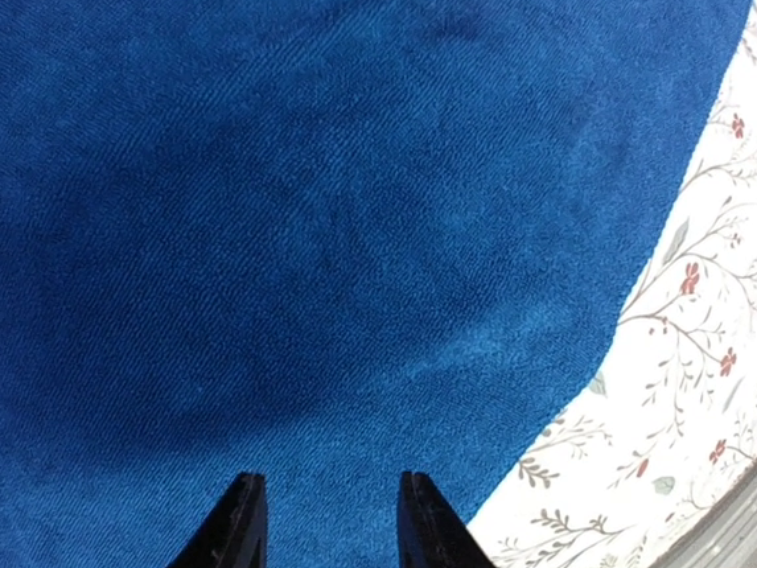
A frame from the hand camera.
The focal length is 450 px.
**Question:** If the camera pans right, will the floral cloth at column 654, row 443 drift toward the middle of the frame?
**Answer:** yes

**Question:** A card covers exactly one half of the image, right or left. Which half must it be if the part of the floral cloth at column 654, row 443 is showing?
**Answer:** left

